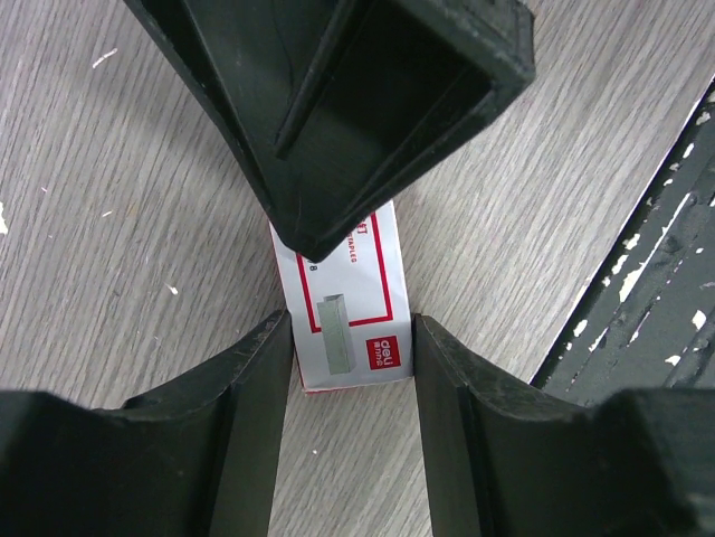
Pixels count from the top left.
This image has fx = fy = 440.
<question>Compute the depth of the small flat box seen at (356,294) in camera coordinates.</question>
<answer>approx. 14 cm</answer>
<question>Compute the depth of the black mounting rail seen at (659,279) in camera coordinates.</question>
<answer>approx. 15 cm</answer>
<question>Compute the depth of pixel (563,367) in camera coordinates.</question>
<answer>approx. 16 cm</answer>
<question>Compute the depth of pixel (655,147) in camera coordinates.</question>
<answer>approx. 14 cm</answer>
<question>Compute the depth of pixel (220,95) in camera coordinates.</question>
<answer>approx. 9 cm</answer>
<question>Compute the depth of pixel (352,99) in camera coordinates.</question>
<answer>approx. 8 cm</answer>
